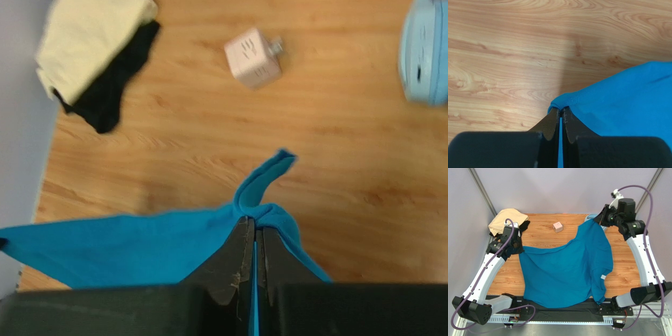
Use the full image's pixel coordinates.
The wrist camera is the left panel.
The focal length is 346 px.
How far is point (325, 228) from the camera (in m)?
0.467
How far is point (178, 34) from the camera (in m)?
0.623
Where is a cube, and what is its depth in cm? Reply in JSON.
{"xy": [253, 60], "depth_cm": 47.9}
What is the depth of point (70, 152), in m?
0.722
